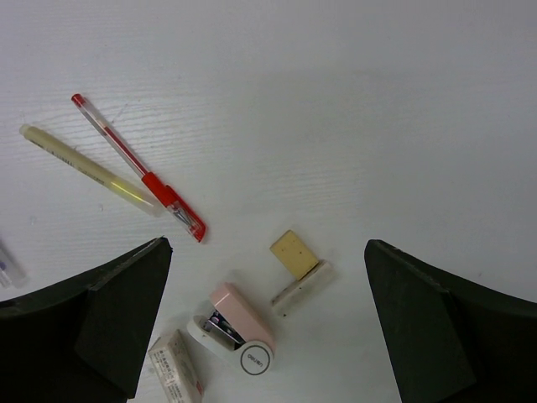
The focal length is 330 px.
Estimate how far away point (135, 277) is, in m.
0.11
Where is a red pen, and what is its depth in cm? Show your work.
Position in the image: (163, 192)
Opposite edges: (73, 95), (204, 235)
Span in pixels = √((204 - 73)² + (235 - 95)²) = 192 px
True span ≈ 14.6 cm
Depth = focal length × true span / span in pixels = 330 × 14.6 / 192 = 25.1 cm
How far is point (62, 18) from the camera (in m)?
0.26
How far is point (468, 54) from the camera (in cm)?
26.8
